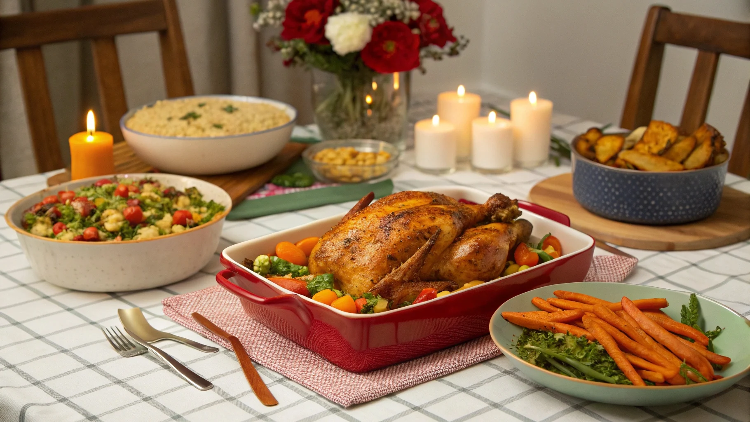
The spot at pixel x=362, y=8 and the blue speckled bowl at x=646, y=191 sit about 51 cm from each other.
The metal fork at x=143, y=348 and the red ceramic baking dish at x=408, y=321 sit about 28 cm from each other.
The green cloth on table at x=309, y=198 and the pink woven napkin at x=322, y=368 sit about 48 cm from each other.
The spot at pixel x=693, y=148 and the cream colored serving bowl at x=122, y=254 sit about 71 cm from each other.
The spot at pixel x=202, y=193 and the spot at pixel x=640, y=228 sit about 56 cm from each other.
